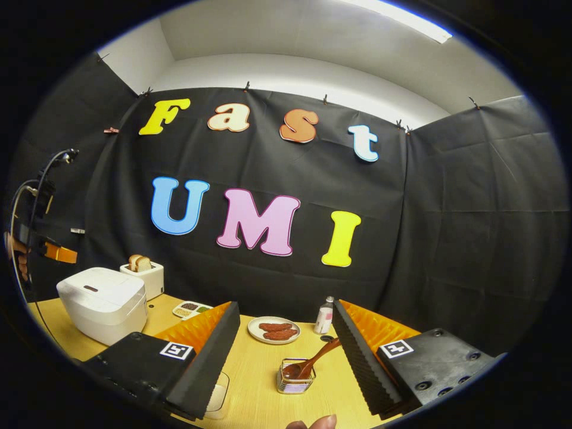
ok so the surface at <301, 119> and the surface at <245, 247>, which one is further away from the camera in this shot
the surface at <301, 119>

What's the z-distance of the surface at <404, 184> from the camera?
around 41.8 inches

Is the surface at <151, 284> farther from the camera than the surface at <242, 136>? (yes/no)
no

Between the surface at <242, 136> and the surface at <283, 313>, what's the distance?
around 42.1 inches

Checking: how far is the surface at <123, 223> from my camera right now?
around 28.4 inches

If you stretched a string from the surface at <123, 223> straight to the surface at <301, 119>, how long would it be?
around 48.0 inches

